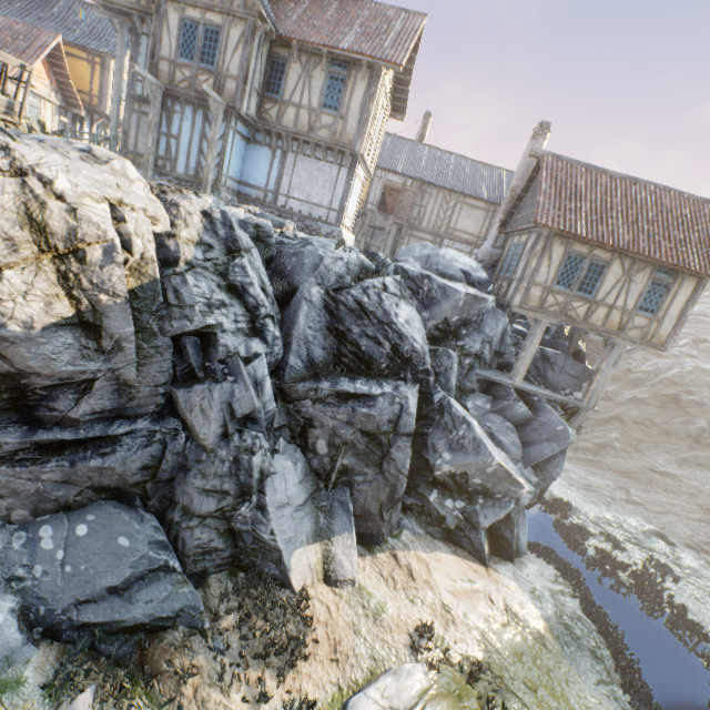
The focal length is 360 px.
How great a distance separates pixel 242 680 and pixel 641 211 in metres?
18.8

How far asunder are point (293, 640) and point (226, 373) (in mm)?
5574

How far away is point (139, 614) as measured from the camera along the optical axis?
21.1ft

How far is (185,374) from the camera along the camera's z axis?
730 centimetres

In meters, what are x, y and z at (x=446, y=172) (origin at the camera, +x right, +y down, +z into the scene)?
(6.29, -12.54, 24.39)

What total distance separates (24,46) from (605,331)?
30525 mm

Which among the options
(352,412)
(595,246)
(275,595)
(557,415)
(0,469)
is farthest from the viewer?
(557,415)

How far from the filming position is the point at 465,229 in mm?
24547

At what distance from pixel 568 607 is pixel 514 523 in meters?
2.91

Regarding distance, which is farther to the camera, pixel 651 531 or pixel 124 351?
pixel 651 531

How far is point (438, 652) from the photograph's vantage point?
839 centimetres

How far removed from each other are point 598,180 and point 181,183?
16898mm

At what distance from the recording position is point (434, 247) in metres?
16.1

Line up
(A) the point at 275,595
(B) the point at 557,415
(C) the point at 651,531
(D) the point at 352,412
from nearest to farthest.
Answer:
1. (A) the point at 275,595
2. (D) the point at 352,412
3. (B) the point at 557,415
4. (C) the point at 651,531

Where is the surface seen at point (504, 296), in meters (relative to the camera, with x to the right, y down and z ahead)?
(6.27, -2.45, 14.92)

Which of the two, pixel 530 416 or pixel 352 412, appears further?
pixel 530 416

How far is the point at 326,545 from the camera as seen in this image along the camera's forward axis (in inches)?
355

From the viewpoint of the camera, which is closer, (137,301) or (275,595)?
(137,301)

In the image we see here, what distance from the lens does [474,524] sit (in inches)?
494

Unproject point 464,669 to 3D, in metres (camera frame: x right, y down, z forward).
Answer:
(2.56, 7.38, 8.33)

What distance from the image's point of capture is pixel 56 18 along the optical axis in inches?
848

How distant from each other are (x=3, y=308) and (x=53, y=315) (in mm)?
589

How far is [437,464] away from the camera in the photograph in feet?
38.4
